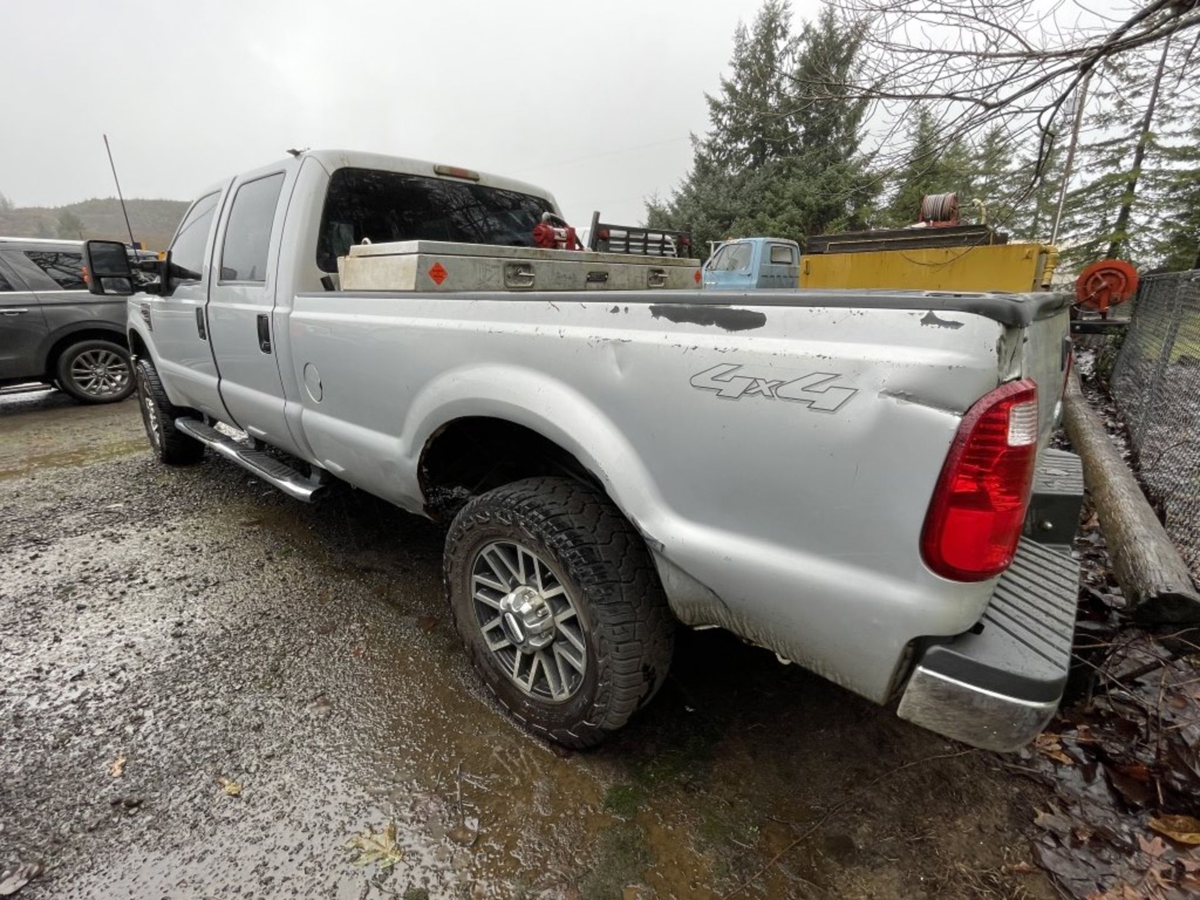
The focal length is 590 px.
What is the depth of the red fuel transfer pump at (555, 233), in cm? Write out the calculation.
Edge pixels: (532, 237), (579, 237)
Actual size ≈ 28.0 cm
Apparent size = 579 − 532 = 47 px
Depth = focal length × actual size / apparent size = 590 × 28.0 / 47 = 351.5 cm
